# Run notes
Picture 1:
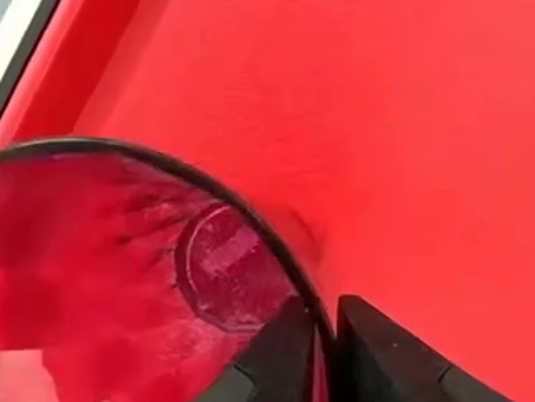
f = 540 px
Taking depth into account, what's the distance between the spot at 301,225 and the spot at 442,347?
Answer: Approx. 8.4 centimeters
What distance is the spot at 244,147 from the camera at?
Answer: Approx. 24.6 centimeters
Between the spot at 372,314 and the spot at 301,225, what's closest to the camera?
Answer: The spot at 372,314
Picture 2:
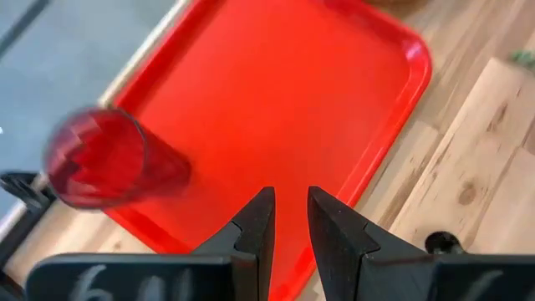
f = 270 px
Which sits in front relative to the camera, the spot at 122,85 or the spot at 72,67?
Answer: The spot at 122,85
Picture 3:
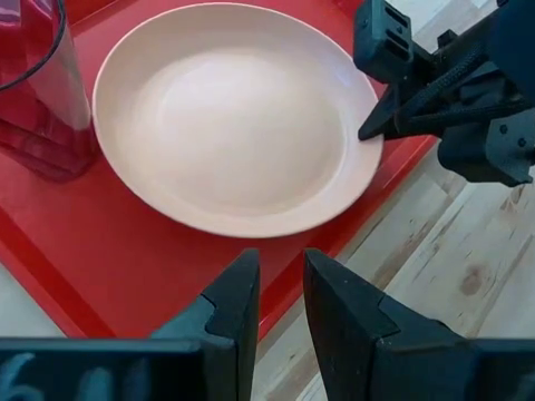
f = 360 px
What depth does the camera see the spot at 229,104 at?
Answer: Approx. 35.8 centimeters
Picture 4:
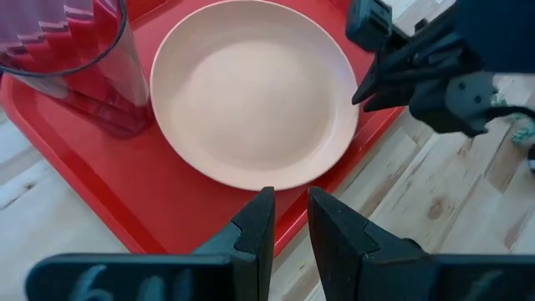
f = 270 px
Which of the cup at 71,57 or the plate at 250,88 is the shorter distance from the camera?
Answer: The cup
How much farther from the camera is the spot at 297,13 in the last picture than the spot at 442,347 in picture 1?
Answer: 12.5 centimeters
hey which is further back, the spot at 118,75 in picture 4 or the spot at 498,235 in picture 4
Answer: The spot at 498,235 in picture 4
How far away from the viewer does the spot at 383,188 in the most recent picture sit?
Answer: Approx. 36.0 centimeters
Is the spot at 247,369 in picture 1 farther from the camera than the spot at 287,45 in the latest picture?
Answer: No
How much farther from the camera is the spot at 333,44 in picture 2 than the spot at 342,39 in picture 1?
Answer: 17.1 centimeters
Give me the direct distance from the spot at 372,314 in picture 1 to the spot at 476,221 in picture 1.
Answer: Approx. 15.7 centimeters
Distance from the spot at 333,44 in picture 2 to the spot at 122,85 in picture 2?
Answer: Approx. 31.9 centimeters
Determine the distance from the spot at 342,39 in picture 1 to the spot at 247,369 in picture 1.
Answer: Approx. 19.5 centimeters
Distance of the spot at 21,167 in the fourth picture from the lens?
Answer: Approx. 28.2 centimeters
